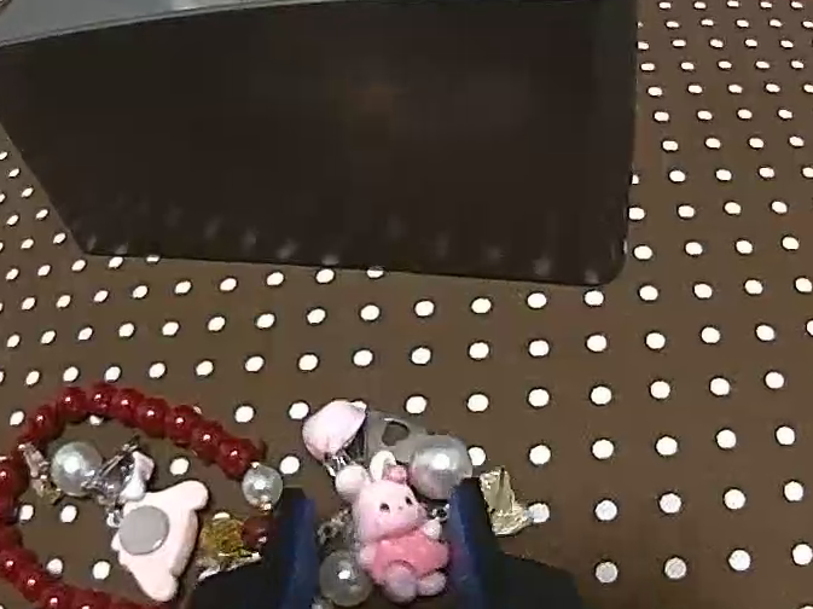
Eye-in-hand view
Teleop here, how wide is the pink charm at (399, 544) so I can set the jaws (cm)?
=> 1.3 cm
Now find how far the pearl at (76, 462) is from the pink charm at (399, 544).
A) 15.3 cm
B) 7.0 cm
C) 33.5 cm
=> B) 7.0 cm
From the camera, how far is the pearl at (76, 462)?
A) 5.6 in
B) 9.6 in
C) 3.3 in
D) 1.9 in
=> A) 5.6 in
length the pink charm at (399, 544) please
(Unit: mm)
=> 25 mm
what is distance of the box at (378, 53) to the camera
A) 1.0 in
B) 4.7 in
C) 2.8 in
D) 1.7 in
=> B) 4.7 in
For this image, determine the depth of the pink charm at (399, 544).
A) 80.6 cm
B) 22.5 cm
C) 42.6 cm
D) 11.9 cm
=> D) 11.9 cm
